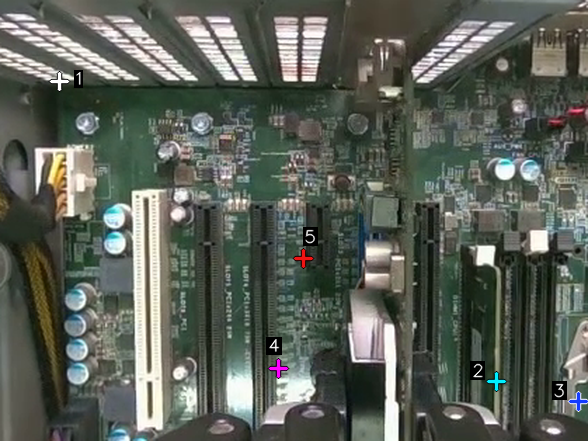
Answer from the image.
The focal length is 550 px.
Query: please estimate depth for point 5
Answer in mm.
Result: 212 mm
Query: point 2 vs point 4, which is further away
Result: Point 4
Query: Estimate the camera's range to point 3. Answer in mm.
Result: 215 mm
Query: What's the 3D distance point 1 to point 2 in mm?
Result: 182 mm
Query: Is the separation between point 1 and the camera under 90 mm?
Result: Nope
